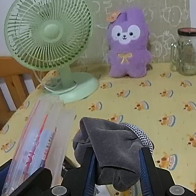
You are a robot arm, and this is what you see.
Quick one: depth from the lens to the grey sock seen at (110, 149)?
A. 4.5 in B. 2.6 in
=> A.
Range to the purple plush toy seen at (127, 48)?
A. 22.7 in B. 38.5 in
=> A.
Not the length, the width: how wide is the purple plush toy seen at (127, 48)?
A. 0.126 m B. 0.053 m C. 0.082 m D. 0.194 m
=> A.
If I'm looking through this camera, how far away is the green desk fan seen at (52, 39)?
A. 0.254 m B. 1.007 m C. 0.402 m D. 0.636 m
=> C.
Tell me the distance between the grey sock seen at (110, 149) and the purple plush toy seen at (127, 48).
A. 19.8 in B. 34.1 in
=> A.
